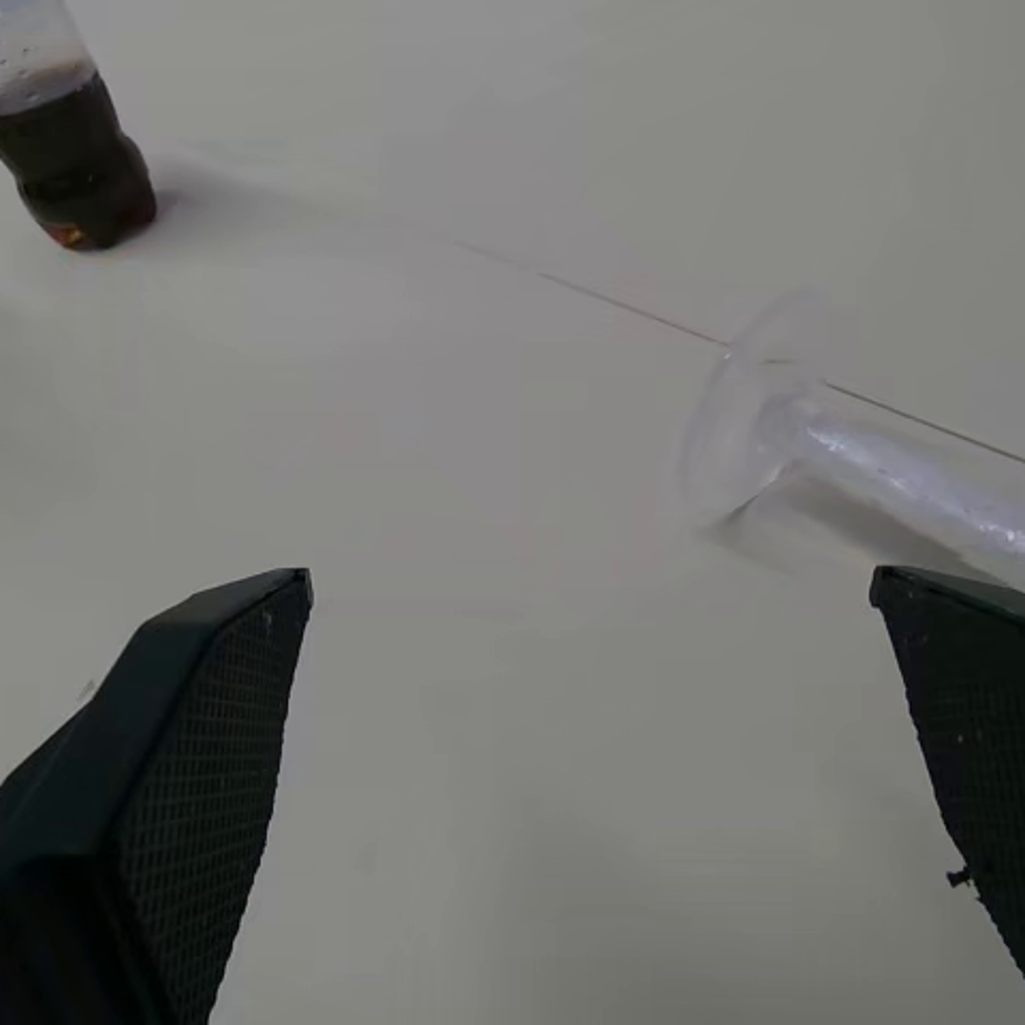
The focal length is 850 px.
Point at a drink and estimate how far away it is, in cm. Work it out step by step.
Position in the image: (52, 127)
Edge pixels: (17, 187), (122, 133)
Span in pixels = sqrt((122 - 17)^2 + (187 - 133)^2) = 118 px
Real span: about 5.4 cm
Depth = focal length * real span / span in pixels = 850 * 5.4 / 118 = 38.9 cm
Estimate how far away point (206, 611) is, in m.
0.08
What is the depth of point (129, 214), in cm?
40.9
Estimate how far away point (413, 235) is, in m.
0.37
